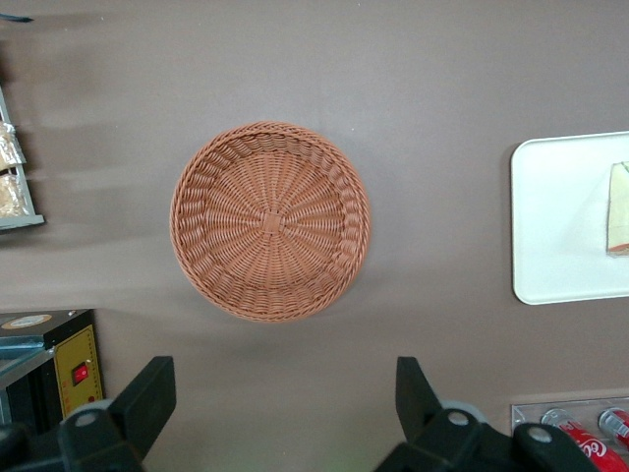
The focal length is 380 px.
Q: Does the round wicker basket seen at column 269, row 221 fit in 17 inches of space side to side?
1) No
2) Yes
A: 2) Yes
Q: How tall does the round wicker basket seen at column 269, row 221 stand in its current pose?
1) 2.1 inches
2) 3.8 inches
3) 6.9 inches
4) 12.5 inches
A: 1) 2.1 inches
